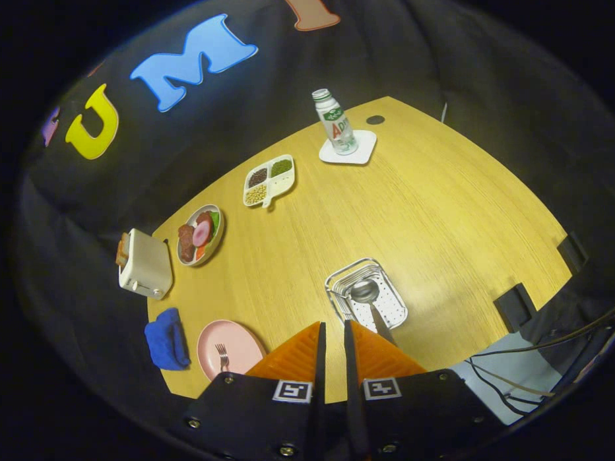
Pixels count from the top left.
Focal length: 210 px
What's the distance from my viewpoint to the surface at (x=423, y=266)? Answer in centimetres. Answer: about 29.9 centimetres
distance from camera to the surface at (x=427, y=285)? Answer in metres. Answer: about 0.282 metres
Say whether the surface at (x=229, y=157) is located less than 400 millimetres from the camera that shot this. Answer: nope
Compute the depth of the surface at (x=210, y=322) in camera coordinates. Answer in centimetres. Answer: about 38.7 centimetres
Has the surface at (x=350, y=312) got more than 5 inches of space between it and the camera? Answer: yep
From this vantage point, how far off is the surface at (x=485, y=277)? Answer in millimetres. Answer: about 237 millimetres
